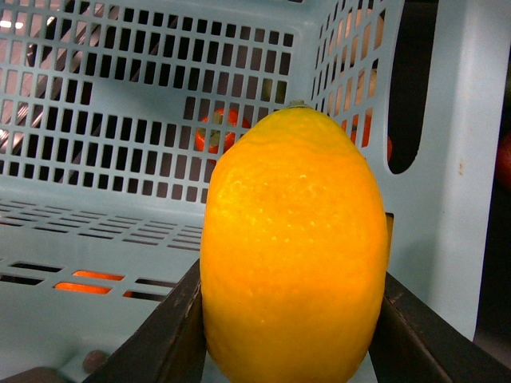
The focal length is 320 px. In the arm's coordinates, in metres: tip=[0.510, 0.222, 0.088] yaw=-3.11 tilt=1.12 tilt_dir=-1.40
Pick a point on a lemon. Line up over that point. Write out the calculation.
Lemon: pixel (291, 248)
Spot straight below the gripper: (280, 266)
Offset right in the picture ≈ 0.010 m
Offset up in the picture ≈ -0.009 m (measured in the arm's xy plane; from this camera angle, the point appears above the landing spot)
Picture right, in the arm's axes = (cos(yaw), sin(yaw)) = (cos(-3.11), sin(-3.11)) = (-1.000, -0.032)
Picture up, in the arm's axes = (-sin(yaw), cos(yaw)) = (0.032, -1.000)
Move = offset right × picture right + offset up × picture up = 0.010 × (-1.000, -0.032) + (-0.009) × (0.032, -1.000) = (-0.010, 0.009) m
New position = tip + move = (0.510, 0.222) + (-0.010, 0.009) = (0.500, 0.231) m
Length of the move = √((-0.010)² + 0.009²) = 0.013 m
Already lined up (within 0.02 m)? 0.013 < 0.02, so yes
